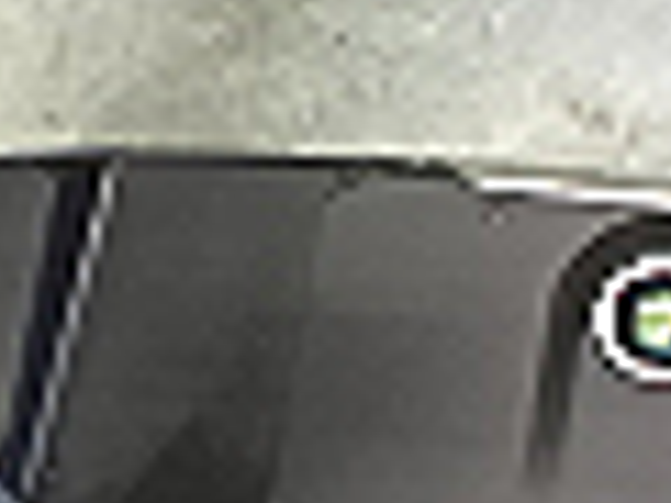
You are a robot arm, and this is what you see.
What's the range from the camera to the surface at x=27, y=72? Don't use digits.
Thirty-nine inches.
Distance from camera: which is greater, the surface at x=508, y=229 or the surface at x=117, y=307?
The surface at x=117, y=307.
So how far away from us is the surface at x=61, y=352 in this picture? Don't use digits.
Twenty-five inches.
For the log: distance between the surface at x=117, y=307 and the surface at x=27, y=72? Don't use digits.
Seventeen inches.
